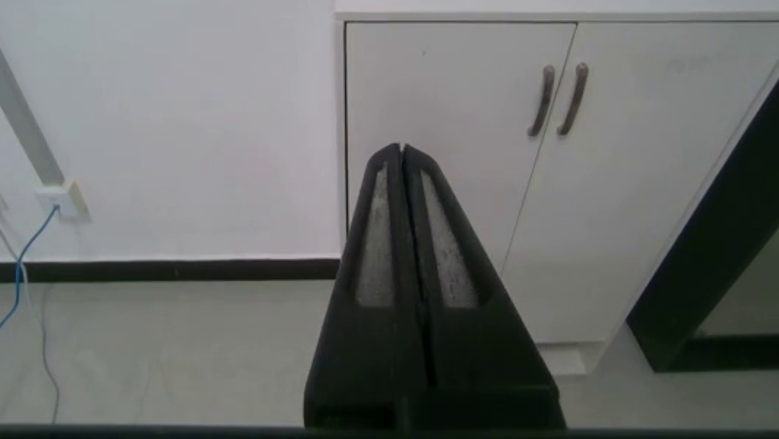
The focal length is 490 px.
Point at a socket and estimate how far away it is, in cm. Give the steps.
Position in the image: (63, 196)
Opposite edges: (43, 207), (82, 198)
Apparent span = sqrt((82 - 43)**2 + (207 - 198)**2) = 40 px
Real span ~ 8.3 cm
Depth = focal length * real span / apparent span = 490 * 8.3 / 40 = 101.7 cm
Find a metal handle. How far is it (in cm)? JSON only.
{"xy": [583, 66], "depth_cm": 53.8}
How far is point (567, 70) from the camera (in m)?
0.545
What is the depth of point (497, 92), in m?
0.558
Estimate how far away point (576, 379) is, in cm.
102.9
